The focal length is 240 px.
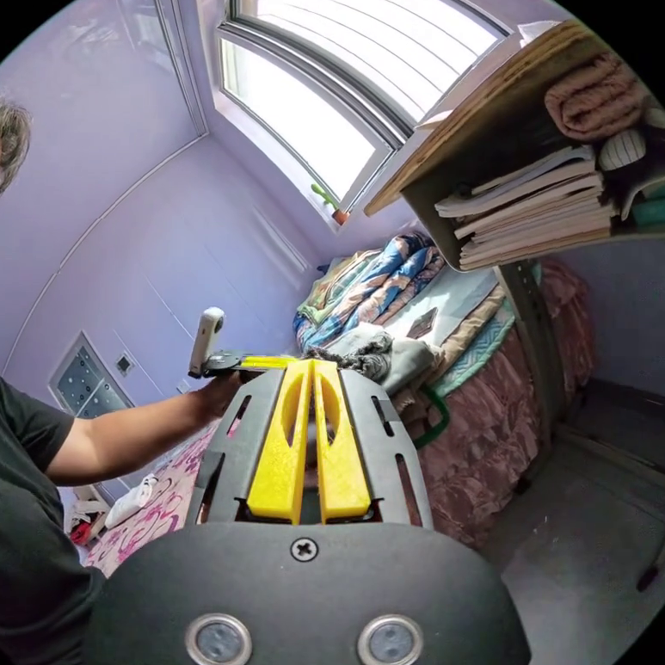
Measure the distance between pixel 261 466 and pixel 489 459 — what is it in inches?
23.96

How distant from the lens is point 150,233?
1.750 m

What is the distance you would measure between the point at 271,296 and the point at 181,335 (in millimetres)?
867

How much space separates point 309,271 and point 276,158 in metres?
0.989

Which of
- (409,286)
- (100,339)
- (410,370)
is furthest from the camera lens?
(100,339)

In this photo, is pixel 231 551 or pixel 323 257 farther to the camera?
pixel 323 257

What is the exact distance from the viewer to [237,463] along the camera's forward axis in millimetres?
63

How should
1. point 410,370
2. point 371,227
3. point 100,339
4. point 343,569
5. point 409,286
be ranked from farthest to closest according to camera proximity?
point 100,339 > point 371,227 > point 409,286 > point 410,370 > point 343,569

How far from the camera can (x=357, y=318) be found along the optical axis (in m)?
0.885

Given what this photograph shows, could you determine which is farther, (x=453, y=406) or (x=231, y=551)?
(x=453, y=406)

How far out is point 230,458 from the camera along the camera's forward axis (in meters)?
0.064

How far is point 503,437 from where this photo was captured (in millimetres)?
451

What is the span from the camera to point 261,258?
6.692ft

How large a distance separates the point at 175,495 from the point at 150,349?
5.205 ft

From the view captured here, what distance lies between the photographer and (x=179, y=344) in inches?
72.49

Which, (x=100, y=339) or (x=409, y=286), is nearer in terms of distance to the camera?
(x=409, y=286)

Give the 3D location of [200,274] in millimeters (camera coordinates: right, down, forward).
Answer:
(-1127, -536, 1895)

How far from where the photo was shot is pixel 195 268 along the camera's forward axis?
1882 millimetres

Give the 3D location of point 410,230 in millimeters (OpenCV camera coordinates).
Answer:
(363, -472, 1055)

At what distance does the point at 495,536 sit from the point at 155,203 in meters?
3.089

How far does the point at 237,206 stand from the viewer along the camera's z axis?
198.3 cm

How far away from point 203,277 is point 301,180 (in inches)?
44.56

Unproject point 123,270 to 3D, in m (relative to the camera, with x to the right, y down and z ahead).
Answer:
(-1.879, -0.638, 1.679)
